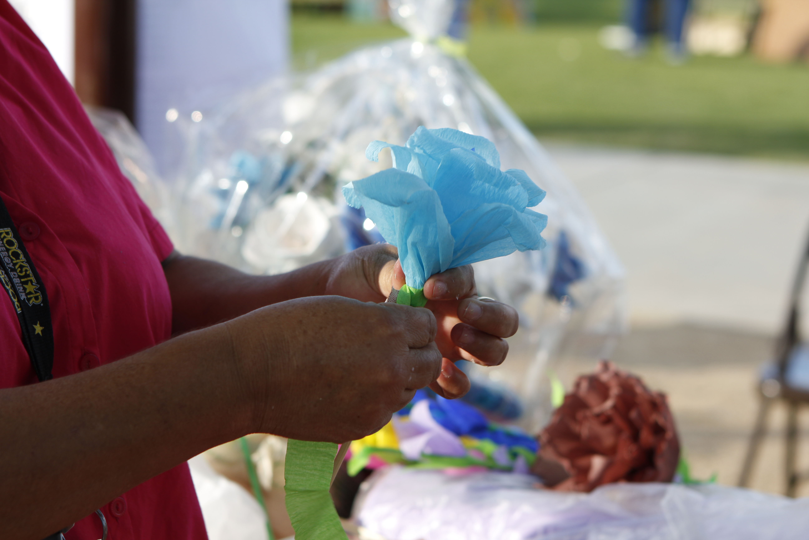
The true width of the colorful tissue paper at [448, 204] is 12 cm.
